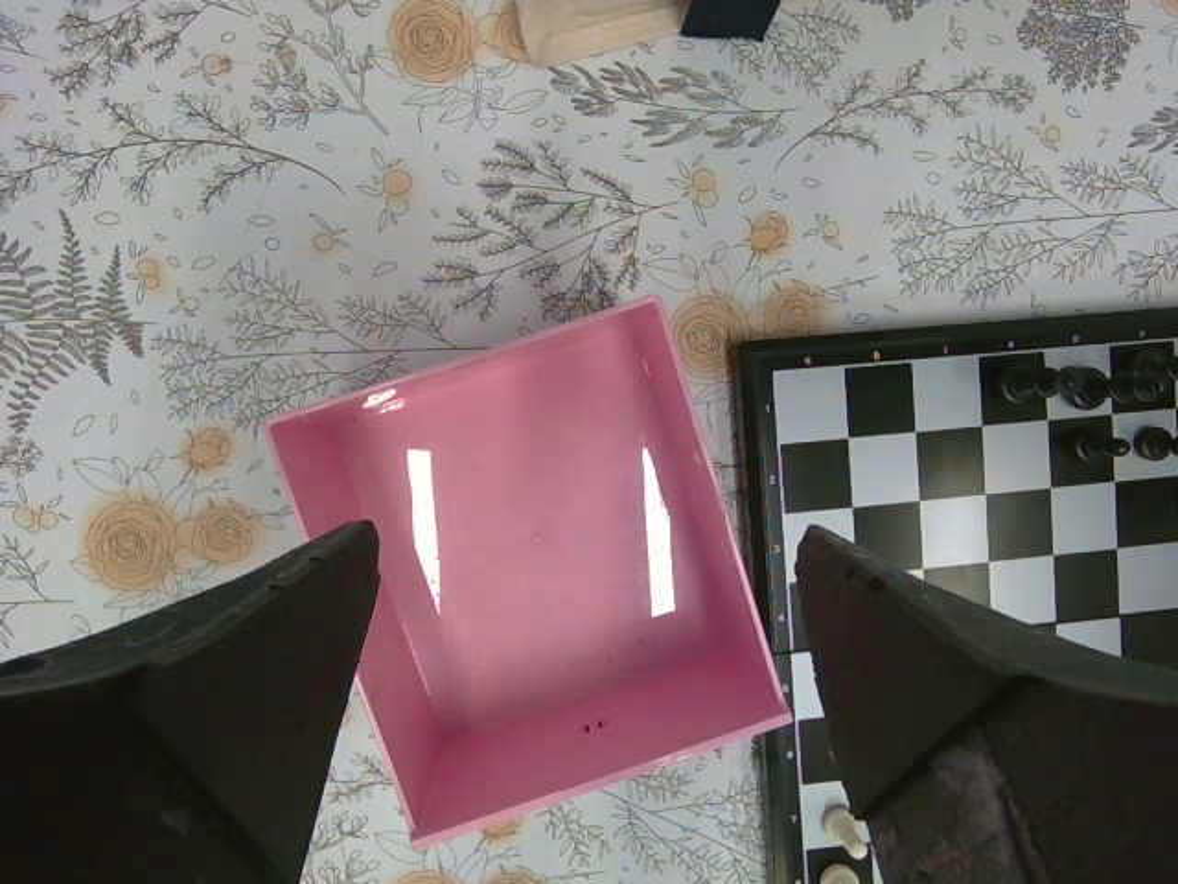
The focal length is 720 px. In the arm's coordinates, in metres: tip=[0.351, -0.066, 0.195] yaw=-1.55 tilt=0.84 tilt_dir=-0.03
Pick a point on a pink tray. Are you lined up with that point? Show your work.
Pink tray: at (565, 643)
Where the gripper would land if it went straight down: (559, 480)
Offset right in the image: about 0.003 m
Offset up in the image: about -0.076 m
Image right, in the arm's axes = (cos(yaw), sin(yaw)) = (cos(-1.55), sin(-1.55)) = (0.021, -1.000)
Image up, in the arm's axes = (-sin(yaw), cos(yaw)) = (1.000, 0.021)
Move = offset right * image right + offset up * image up = 0.003 * (0.021, -1.000) + (-0.076) * (1.000, 0.021) = (-0.076, -0.005) m
Goal = tip + move = (0.351, -0.066) + (-0.076, -0.005) = (0.275, -0.071) m
Distance to move = sqrt((-0.076)^2 + (-0.005)^2) = 0.076 m
Lined up (within 0.02 m)? 0.076 >= 0.02, so no
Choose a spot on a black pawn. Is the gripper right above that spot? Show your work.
Black pawn: at (1086, 446)
Where the gripper would land if it went straight down: (559, 480)
Offset right in the image: about 0.237 m
Offset up in the image: about 0.019 m
Image right, in the arm's axes = (cos(yaw), sin(yaw)) = (cos(-1.55), sin(-1.55)) = (0.021, -1.000)
Image up, in the arm's axes = (-sin(yaw), cos(yaw)) = (1.000, 0.021)
Move = offset right * image right + offset up * image up = 0.237 * (0.021, -1.000) + 0.019 * (1.000, 0.021) = (0.024, -0.237) m
Goal = tip + move = (0.351, -0.066) + (0.024, -0.237) = (0.375, -0.303) m
Distance to move = sqrt(0.024^2 + (-0.237)^2) = 0.238 m
Lined up (within 0.02 m)? 0.238 >= 0.02, so no
